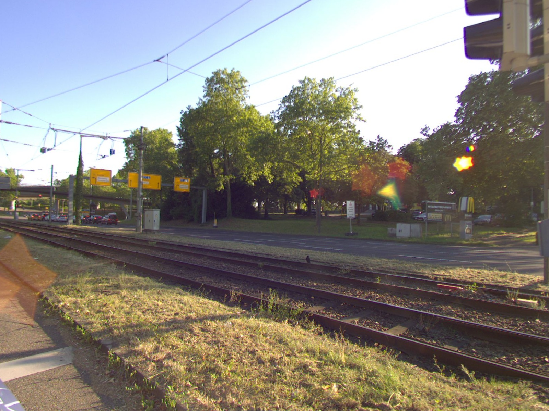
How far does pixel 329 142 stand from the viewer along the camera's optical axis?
37042mm

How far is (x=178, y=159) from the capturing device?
6636 centimetres

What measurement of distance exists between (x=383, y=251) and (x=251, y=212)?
4172 cm

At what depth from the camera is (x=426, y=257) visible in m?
15.4

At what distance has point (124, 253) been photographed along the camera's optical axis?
553 inches

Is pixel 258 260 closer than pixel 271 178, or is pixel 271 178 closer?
pixel 258 260

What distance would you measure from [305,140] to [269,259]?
32231mm

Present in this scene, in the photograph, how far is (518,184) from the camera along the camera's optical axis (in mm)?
45442

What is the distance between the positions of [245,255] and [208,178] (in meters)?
44.6

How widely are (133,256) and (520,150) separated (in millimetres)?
32860

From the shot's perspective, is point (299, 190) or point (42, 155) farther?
point (299, 190)

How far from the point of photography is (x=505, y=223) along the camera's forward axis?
42.8 m

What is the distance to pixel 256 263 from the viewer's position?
12.3 meters

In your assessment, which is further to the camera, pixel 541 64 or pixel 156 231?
pixel 156 231

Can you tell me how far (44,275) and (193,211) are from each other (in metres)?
50.2

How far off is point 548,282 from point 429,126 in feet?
78.7

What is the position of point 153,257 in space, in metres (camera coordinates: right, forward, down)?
(-4.39, 12.16, 1.84)

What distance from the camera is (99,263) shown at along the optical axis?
10.3 meters

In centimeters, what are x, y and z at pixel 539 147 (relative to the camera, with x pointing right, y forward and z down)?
(2062, 2791, -444)

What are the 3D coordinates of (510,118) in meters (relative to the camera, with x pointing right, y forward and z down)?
(22.03, 33.29, -7.96)

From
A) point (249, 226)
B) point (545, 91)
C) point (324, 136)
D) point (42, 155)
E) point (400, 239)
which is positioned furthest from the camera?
point (249, 226)

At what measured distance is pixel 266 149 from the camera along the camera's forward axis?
118 ft

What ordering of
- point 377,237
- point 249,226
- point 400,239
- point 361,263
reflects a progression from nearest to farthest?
point 361,263 < point 400,239 < point 377,237 < point 249,226
